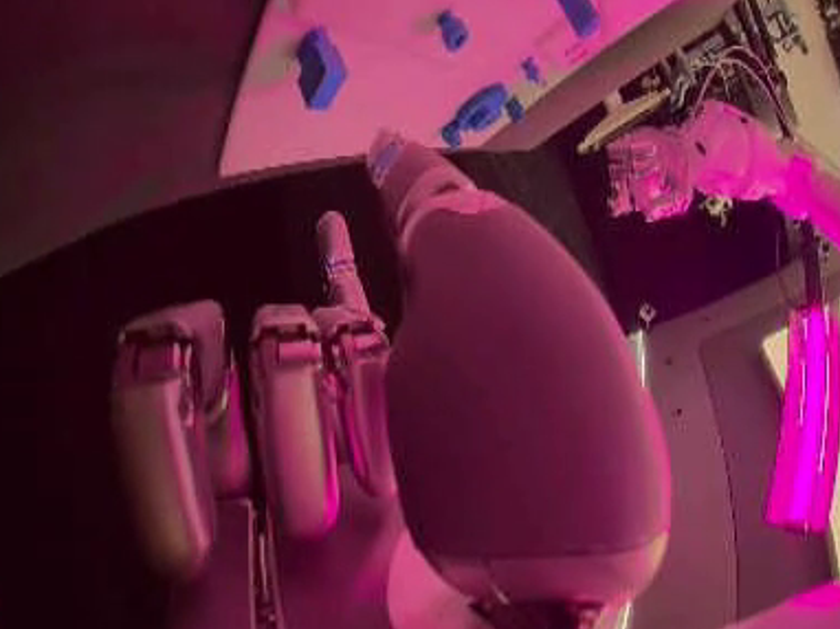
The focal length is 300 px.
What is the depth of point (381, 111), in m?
0.215
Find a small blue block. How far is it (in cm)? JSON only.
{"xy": [319, 69], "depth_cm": 11.4}
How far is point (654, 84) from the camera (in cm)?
112.0
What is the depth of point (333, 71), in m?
0.113
